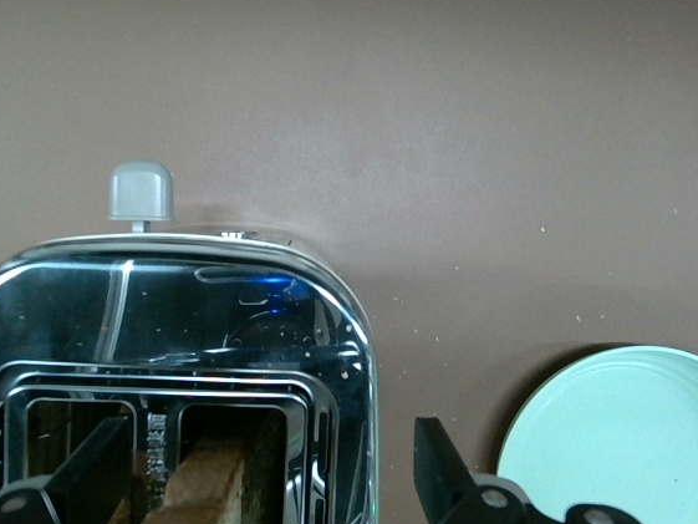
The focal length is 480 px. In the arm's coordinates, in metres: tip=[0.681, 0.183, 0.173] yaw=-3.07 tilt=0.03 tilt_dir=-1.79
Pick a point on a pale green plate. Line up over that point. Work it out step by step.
Pale green plate: at (605, 433)
Going straight down, the gripper lands at: (275, 413)
Gap right in the image: about 0.231 m
Gap up in the image: about -0.090 m
Image right, in the arm's axes = (cos(yaw), sin(yaw)) = (cos(-3.07), sin(-3.07)) = (-0.997, -0.072)
Image up, in the arm's axes = (-sin(yaw), cos(yaw)) = (0.072, -0.997)
Move = gap right * image right + gap up * image up = 0.231 * (-0.997, -0.072) + (-0.090) * (0.072, -0.997) = (-0.237, 0.073) m
Target = tip + move = (0.681, 0.183) + (-0.237, 0.073) = (0.444, 0.256) m
Length of the move = sqrt((-0.237)^2 + 0.073^2) = 0.248 m
Lined up to begin with (within 0.02 m)? 0.248 >= 0.02, so no
